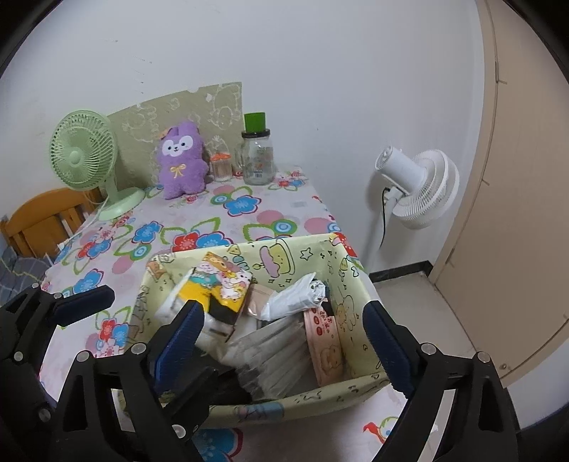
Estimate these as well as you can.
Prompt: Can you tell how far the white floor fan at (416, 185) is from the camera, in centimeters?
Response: Approximately 57.0 cm.

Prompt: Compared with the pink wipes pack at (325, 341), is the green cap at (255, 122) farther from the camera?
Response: yes

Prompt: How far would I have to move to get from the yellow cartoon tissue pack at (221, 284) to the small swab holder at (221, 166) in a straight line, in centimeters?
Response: 48.1 cm

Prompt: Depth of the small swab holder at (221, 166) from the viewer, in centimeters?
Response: That's 56.6 cm.

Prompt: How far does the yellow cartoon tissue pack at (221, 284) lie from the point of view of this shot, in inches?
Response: The depth is 6.7 in.

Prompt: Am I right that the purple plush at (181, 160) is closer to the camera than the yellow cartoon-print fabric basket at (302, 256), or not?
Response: no

